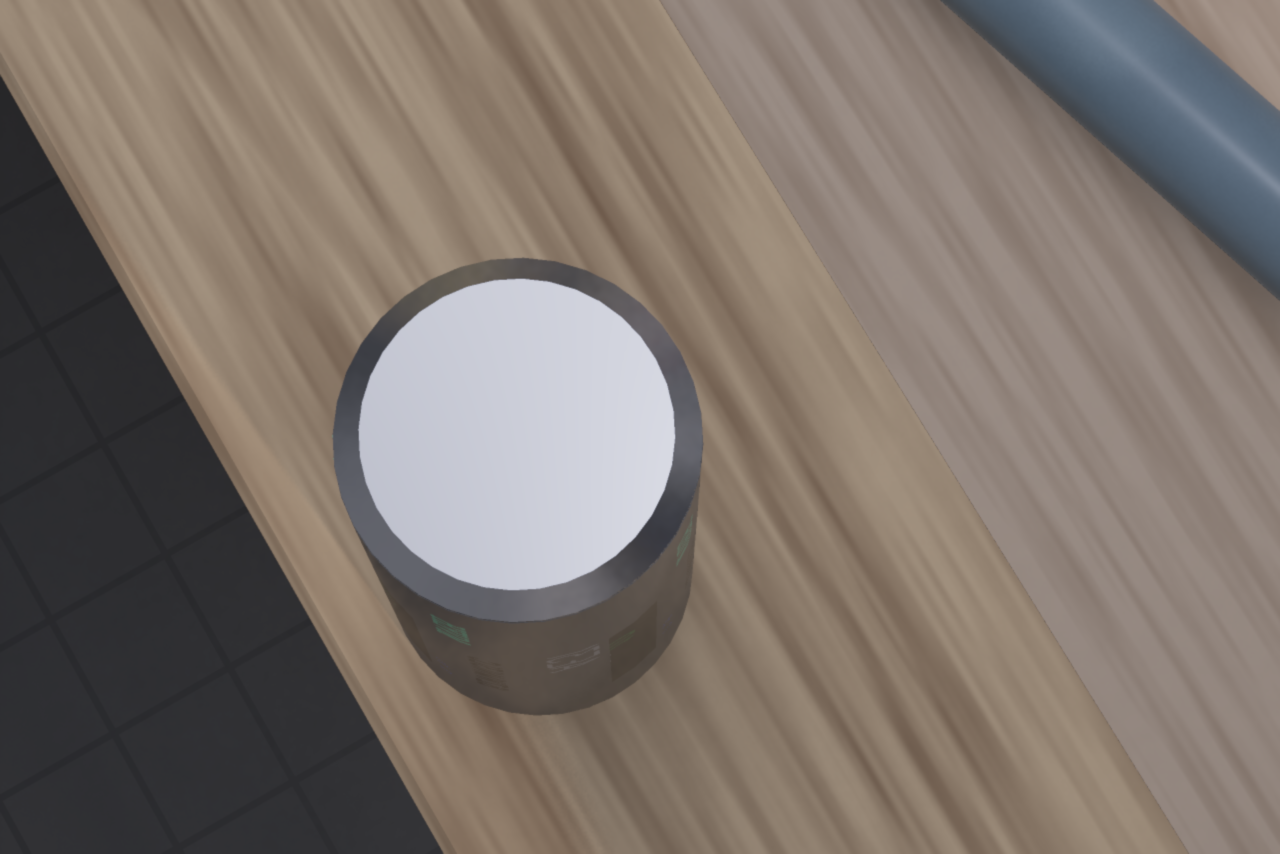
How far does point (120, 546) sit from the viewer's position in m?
1.48

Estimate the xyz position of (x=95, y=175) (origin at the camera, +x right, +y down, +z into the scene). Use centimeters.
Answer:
(-9.8, -4.5, 70.1)

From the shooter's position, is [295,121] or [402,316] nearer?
[402,316]

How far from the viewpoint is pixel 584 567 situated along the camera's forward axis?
1.813 ft

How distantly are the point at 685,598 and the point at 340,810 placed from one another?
819mm

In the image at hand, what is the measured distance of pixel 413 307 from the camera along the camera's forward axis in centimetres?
56.1

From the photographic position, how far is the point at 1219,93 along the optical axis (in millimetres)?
677

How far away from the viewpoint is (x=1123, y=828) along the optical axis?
68.0cm

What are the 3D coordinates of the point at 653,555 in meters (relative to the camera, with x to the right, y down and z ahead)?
(0.002, 0.018, 0.556)

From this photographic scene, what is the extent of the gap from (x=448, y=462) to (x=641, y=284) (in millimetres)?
147

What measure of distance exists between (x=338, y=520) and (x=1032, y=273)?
13.1cm

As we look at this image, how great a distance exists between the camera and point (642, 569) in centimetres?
55.6

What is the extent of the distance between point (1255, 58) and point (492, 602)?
21.9 cm

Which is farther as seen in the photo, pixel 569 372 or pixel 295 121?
pixel 295 121

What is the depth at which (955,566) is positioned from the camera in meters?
0.69

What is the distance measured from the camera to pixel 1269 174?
674mm

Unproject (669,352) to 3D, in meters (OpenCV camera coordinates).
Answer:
(0.004, -0.011, 0.561)

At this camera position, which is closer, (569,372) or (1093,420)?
(569,372)

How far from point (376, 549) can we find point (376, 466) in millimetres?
12

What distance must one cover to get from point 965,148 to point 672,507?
0.545ft

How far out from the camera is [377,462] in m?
0.56
